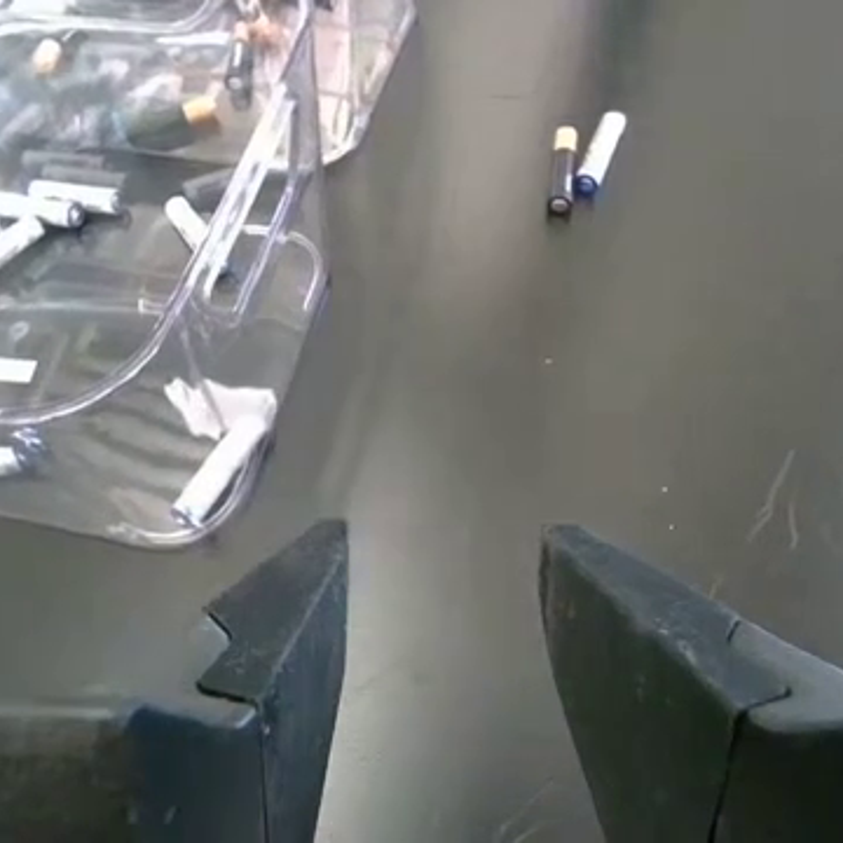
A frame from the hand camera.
Prompt: Give the lateral move that would center the gripper on the white battery at [12, 242]. Answer in centimetres.
Response: left: 16.5 centimetres

Prompt: Which way should I jog the tool to line it up with the copper-tipped battery at [565, 141], left or right?
Response: right

Prompt: How much further along its pointing direction must the tool tip go to reach the level of the white battery at [12, 242] in centimetres?
Response: roughly 22.9 centimetres

Prompt: The copper-tipped battery at [565, 141]: how far in front of the fingers, along the direction the hand points in centimetres?
Response: roughly 24.8 centimetres

Prompt: Camera frame question: should the TCP go up or down to point at the copper-tipped battery at [565, 141]?
Response: up

